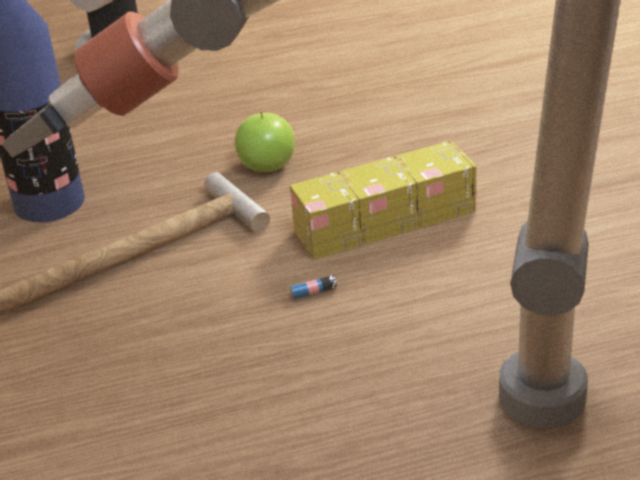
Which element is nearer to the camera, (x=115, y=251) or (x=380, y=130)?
(x=115, y=251)

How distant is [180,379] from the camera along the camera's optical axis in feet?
4.015

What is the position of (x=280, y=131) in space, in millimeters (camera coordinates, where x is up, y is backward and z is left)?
(134, -1489, 49)

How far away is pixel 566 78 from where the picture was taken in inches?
36.79

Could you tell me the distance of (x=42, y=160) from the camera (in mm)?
1420

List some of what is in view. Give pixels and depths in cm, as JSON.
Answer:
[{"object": "battery", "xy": [313, 287], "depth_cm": 131.3}]

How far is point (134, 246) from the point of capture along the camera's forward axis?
138.2cm

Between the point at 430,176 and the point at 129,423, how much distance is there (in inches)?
17.59

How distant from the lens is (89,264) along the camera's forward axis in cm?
135.8

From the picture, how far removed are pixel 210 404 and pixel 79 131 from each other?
587 millimetres

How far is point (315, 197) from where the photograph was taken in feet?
4.452

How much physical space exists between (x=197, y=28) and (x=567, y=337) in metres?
0.430

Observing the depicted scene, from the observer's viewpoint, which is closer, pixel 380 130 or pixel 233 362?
pixel 233 362

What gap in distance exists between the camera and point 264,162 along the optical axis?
149.1cm

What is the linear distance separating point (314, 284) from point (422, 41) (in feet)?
1.991

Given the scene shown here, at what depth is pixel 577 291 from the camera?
1038 millimetres

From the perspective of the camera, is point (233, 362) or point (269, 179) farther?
point (269, 179)

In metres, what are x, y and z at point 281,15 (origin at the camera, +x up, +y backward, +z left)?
(0.351, -1.892, 0.060)
